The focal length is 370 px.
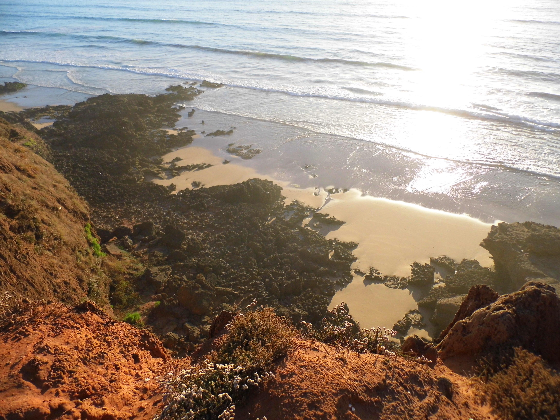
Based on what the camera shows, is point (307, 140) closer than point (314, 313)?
No

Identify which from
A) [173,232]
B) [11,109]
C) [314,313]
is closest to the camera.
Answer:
[314,313]

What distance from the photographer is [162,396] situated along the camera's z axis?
3.75 meters

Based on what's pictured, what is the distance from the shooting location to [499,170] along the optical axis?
37.8ft

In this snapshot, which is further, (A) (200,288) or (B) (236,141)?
(B) (236,141)

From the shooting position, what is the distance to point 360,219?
31.0 ft

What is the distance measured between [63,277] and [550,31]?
36967 mm

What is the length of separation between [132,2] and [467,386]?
6894 cm

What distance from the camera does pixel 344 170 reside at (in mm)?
11742

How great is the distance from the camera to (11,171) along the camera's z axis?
7.17 meters

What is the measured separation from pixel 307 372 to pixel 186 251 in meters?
5.02

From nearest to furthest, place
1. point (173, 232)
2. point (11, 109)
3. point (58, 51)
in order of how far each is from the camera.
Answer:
point (173, 232)
point (11, 109)
point (58, 51)

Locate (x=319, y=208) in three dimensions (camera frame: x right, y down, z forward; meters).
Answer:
(1.03, -0.03, 9.85)

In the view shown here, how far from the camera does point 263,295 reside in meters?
7.20

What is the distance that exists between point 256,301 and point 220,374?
2.09m

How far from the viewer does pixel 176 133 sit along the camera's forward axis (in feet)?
47.9

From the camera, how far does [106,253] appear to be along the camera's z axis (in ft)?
25.3

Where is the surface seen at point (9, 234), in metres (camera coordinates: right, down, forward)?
(-3.95, 0.36, 5.47)

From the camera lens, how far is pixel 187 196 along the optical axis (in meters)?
10.1

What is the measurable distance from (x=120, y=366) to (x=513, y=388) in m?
3.97

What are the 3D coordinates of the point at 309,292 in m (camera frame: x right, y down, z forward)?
(0.58, 1.60, 7.23)

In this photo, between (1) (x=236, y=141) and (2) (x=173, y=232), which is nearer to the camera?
(2) (x=173, y=232)

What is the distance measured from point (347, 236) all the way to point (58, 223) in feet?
19.7
